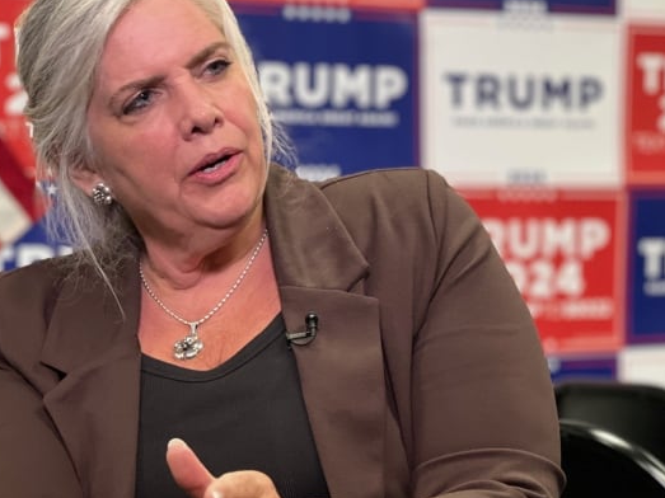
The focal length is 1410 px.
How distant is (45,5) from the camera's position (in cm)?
191

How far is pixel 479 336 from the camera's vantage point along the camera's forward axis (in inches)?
70.9

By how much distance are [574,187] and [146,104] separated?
2.90 m

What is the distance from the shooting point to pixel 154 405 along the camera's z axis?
72.7 inches

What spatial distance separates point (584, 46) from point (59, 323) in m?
3.09

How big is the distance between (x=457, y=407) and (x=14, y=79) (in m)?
2.42

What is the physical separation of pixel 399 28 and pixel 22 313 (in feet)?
8.61

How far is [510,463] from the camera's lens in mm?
1709

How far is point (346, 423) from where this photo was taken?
179 cm

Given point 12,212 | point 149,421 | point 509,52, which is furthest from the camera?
point 509,52

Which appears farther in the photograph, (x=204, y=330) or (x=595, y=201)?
(x=595, y=201)

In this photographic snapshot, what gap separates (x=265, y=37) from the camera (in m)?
4.20

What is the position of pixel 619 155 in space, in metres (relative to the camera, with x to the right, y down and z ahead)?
(0.96, -0.31, 4.73)

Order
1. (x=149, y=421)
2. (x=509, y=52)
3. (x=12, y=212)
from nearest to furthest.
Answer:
1. (x=149, y=421)
2. (x=12, y=212)
3. (x=509, y=52)

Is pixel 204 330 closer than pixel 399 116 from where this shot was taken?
Yes

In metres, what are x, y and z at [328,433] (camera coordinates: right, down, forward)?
(0.00, 0.23, 1.77)

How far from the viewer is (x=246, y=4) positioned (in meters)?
4.16

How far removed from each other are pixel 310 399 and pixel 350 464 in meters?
0.10

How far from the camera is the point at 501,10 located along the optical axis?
179 inches

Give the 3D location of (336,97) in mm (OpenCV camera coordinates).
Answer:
(12, -460, 4297)

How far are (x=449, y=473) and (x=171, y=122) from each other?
603 millimetres

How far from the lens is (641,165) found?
477cm
